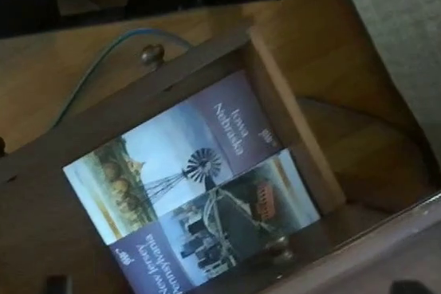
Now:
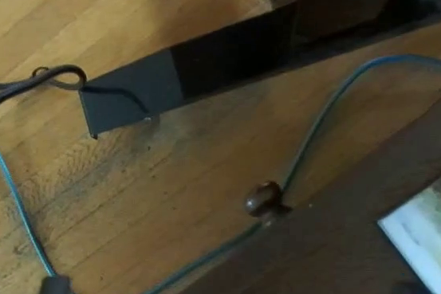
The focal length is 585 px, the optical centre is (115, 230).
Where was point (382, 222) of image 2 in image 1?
[64, 168]
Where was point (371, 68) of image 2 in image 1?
[133, 35]
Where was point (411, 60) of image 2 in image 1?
[161, 34]
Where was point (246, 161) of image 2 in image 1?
[32, 92]
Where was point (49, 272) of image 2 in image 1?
out of view
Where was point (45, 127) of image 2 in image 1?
out of view
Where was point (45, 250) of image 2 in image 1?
out of view
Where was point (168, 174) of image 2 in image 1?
out of view
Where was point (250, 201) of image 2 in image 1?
out of view
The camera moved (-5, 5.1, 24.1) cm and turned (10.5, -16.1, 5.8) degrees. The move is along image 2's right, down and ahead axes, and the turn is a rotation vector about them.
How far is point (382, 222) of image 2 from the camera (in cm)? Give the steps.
Match in image 1: (64, 168)
Lens distortion: small
Without the rotation = (64, 168) rotated by (-10.5, 16.1, -5.8) degrees = (229, 273)
Parallax in x = 229 - 382 = -153 px
Pixels from centre = 229 - 115 = 114 px
Depth = (focal length * move right - pixels from centre * move ahead) / parallax = (585 * (-5) - 114 * 24.1) / (-153) = (-2925 - 2747.4) / (-153) = -5672.4 / (-153) = 37.1 cm
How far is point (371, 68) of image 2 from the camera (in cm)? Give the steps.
Match in image 1: (133, 35)
Lens distortion: small
Without the rotation = (133, 35) rotated by (-10.5, 16.1, -5.8) degrees = (284, 134)
Parallax in x = 284 - 371 = -87 px
Pixels from centre = 284 - 115 = 169 px
Depth = (focal length * move right - pixels from centre * move ahead) / parallax = (585 * (-5) - 169 * 24.1) / (-87) = (-2925 - 4072.9) / (-87) = -6997.9 / (-87) = 80.4 cm
